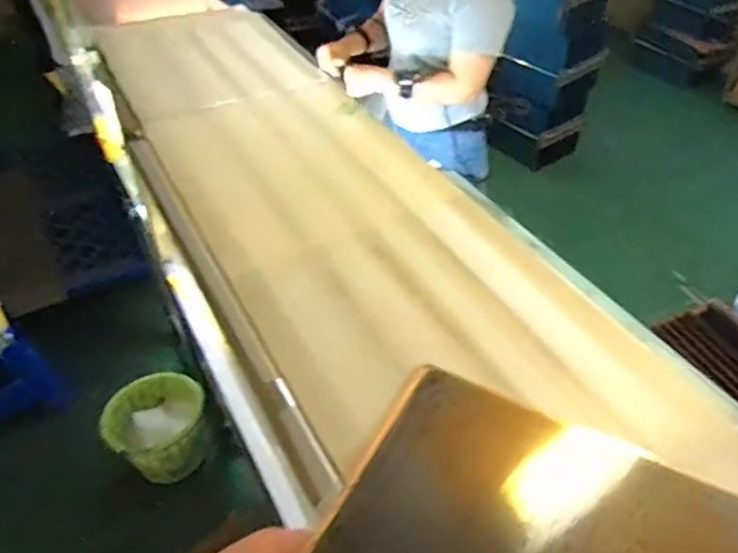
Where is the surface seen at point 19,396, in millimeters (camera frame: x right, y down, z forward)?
(-937, 323, 1769)

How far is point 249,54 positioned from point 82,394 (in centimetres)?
117.8

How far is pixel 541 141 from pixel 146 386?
1.872 m

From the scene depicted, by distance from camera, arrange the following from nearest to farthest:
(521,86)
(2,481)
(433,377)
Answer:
(433,377) < (2,481) < (521,86)

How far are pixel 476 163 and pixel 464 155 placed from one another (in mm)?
73

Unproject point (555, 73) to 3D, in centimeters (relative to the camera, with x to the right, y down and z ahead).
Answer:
(78.3, -85.2, 242.3)

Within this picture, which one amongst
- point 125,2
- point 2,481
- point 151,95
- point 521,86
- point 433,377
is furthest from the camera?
point 521,86

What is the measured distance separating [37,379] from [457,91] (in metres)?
1.376

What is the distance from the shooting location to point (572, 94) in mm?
2482

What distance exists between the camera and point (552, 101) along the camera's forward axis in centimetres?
249.0

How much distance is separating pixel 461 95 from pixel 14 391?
4.688ft

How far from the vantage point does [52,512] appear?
1.830m

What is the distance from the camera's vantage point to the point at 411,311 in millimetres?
598

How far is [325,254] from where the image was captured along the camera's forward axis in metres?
0.650

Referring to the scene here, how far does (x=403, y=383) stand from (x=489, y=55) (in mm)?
1086

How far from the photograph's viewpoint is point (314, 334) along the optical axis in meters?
0.581

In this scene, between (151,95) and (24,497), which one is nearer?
(151,95)

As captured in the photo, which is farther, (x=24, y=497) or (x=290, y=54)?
(x=24, y=497)

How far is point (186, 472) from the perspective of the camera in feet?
5.615

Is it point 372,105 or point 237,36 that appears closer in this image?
point 237,36

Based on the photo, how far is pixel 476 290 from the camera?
2.004ft

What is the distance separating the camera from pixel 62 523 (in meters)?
1.836

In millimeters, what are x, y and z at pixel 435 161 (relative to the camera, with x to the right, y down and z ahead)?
(176, -302, 1558)
